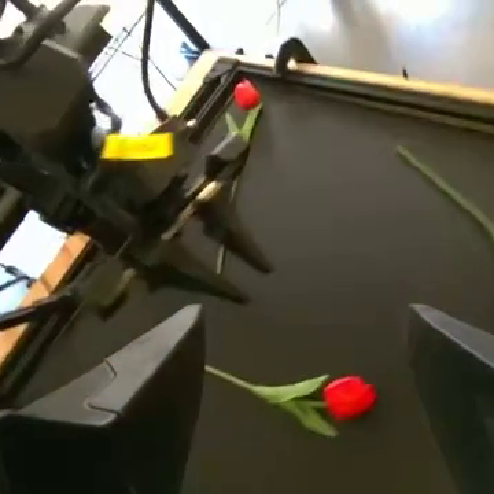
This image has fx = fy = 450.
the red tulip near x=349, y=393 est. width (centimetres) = 4.8
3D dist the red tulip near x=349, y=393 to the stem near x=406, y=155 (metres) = 0.286
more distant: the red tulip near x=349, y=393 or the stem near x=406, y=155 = stem
